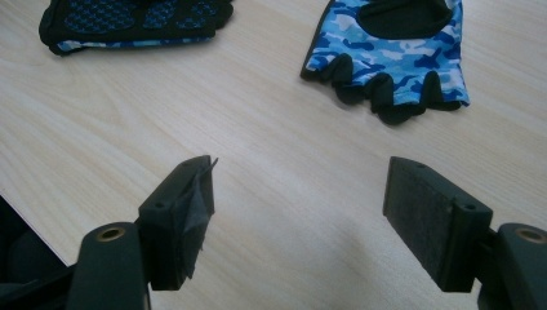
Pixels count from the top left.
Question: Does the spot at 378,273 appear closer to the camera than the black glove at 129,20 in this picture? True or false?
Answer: true

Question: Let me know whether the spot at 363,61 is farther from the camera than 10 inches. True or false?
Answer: false

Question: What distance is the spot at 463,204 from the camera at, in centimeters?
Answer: 6.7 centimeters

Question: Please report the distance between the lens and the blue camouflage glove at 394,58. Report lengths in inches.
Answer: 6.4 inches

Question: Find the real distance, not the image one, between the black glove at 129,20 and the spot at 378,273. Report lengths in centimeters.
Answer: 20.2 centimeters

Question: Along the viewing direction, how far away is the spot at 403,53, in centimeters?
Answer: 16.2 centimeters

